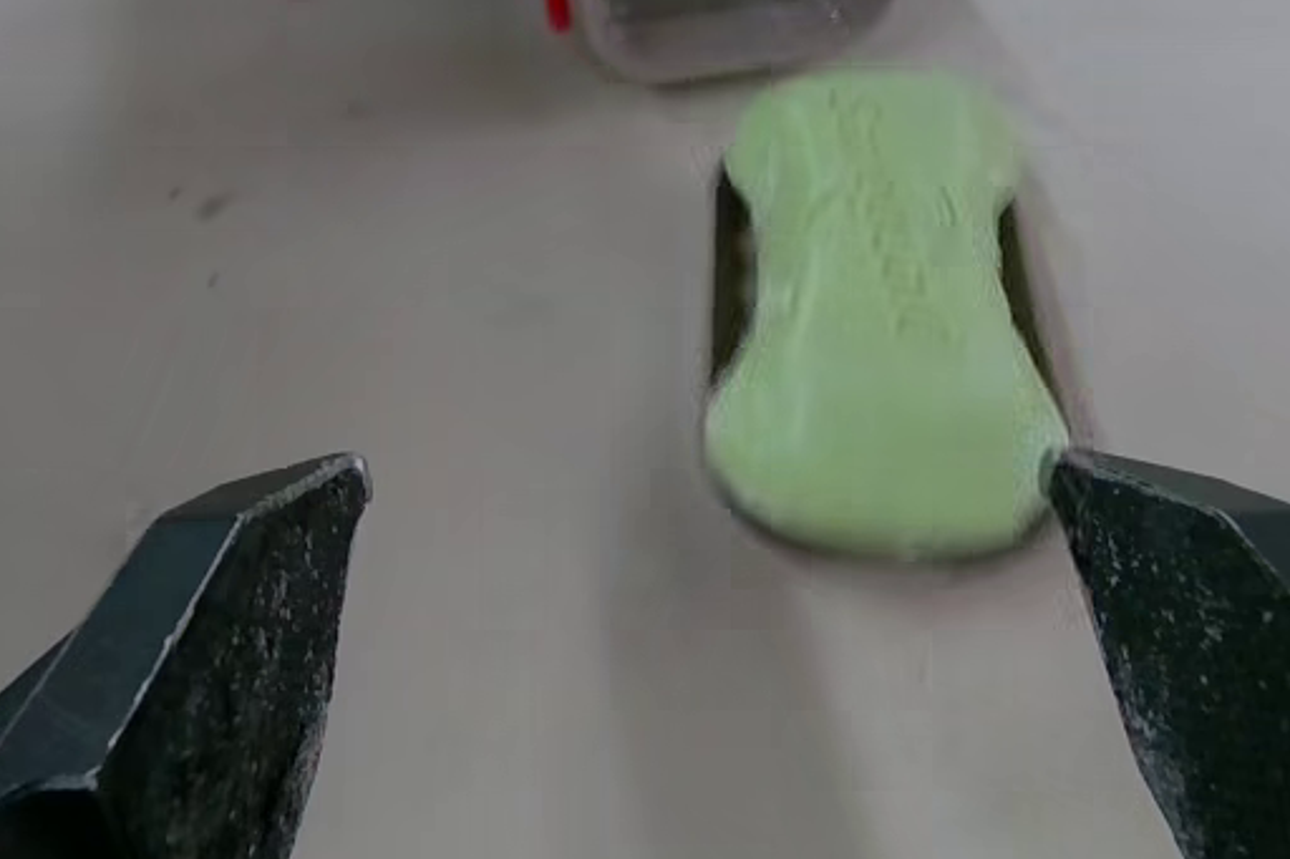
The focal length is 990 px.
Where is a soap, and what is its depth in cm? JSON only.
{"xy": [883, 311], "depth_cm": 15.1}
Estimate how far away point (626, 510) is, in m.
0.158
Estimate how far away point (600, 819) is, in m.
0.130
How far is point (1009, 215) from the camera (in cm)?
19.5
